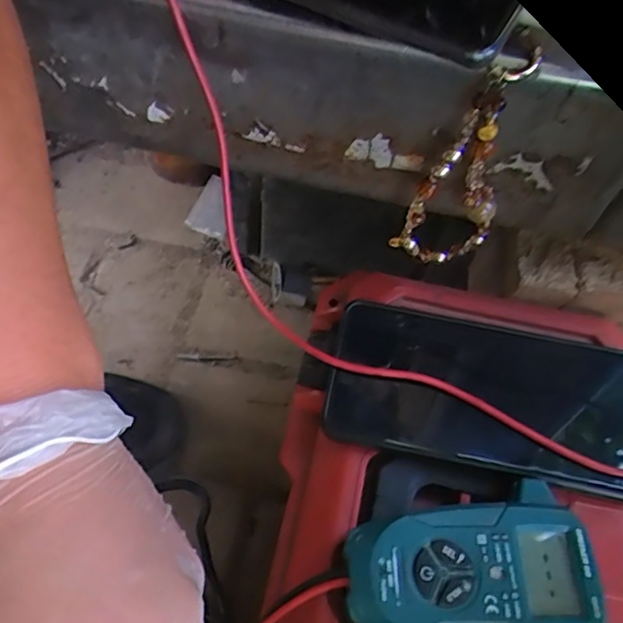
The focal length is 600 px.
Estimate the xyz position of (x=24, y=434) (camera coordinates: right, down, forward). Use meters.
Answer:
(-0.082, 0.035, 0.170)

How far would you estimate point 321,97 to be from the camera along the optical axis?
0.913 ft

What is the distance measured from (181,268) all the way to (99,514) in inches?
15.77

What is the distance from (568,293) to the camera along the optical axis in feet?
1.18

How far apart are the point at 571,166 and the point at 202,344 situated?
0.33m

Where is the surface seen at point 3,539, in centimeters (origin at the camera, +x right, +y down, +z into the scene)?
(-8.2, 6.1, 16.0)

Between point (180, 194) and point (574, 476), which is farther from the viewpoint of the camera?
point (180, 194)

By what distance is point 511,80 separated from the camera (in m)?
0.26

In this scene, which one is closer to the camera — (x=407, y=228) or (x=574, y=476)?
(x=574, y=476)

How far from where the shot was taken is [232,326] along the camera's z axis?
1.717 ft

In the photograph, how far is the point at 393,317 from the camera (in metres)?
0.41

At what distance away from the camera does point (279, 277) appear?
1.755 feet

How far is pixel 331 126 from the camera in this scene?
0.29 meters

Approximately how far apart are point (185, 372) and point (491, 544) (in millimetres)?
313

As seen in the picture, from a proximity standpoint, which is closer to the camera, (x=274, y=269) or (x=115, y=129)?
(x=115, y=129)

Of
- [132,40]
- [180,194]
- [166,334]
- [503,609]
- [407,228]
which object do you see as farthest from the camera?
[180,194]

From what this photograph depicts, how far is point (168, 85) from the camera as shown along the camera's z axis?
29.6cm

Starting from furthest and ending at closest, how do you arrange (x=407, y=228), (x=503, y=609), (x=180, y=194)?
(x=180, y=194) > (x=407, y=228) > (x=503, y=609)

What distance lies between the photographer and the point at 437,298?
0.35 m

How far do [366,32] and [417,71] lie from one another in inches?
1.52

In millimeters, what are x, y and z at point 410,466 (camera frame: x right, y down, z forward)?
(50, 77, 299)

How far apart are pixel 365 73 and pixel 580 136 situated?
0.11 metres

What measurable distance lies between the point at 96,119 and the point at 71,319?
0.17 metres
